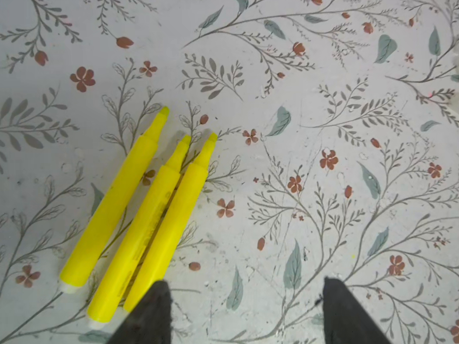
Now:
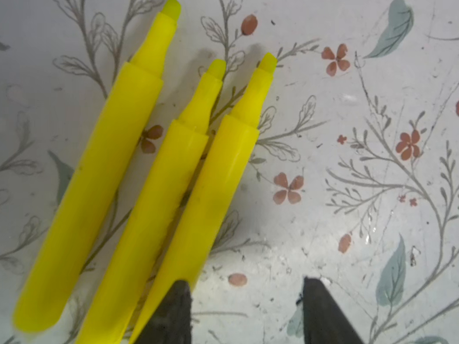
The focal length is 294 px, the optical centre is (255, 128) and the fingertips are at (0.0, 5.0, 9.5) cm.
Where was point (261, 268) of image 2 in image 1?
[210, 259]
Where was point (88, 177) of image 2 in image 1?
[110, 199]
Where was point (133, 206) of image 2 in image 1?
[134, 217]
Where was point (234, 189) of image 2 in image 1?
[193, 207]
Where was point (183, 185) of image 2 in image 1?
[164, 204]
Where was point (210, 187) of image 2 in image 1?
[179, 206]
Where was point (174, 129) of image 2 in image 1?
[161, 171]
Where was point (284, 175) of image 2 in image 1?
[223, 200]
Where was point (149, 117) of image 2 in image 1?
[148, 165]
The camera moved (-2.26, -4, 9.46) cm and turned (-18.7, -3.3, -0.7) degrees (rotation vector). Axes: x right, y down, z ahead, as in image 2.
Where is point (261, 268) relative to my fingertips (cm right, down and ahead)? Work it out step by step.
Match in image 1: (210, 259)
Lens distortion: small
Without the rotation = (210, 259) rotated by (18.7, 3.3, 0.7) degrees = (229, 154)
Parallax in y = 154 - 268 = -114 px
Pixels from centre = 154 - 128 = 26 px
Depth = (focal length * move down - pixels from centre * move ahead) / parallax = (294 * (-4) - 26 * 9.46) / (-114) = (-1176 - 245.96) / (-114) = -1421.96 / (-114) = 12.5 cm
Right of the camera: about 0.3 cm
Down from the camera: about 5.6 cm
Offset = (right, down, depth) - fingertips = (0.3, 5.6, 12.5) - (0.0, 5.0, 9.5) = (0.3, 0.6, 3.0) cm
Would closing now pinch that exact spot? no
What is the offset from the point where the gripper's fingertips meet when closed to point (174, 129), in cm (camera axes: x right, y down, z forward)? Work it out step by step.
Match in image 1: (161, 171)
Lens distortion: small, but non-square pixels can throw off triangulation
Estimated depth: about 10.2 cm
Right of the camera = (x - centre x) * depth / focal length = (174 - 255) * 10.2 / 294 = -2.8 cm
Down from the camera = (y - centre y) * depth / focal length = (129 - 128) * 10.2 / 294 = 0.0 cm
Offset = (right, down, depth) - fingertips = (-2.8, 0.0, 10.2) - (0.0, 5.0, 9.5) = (-2.8, -5.0, 0.7) cm
Would closing now pinch that exact spot? no
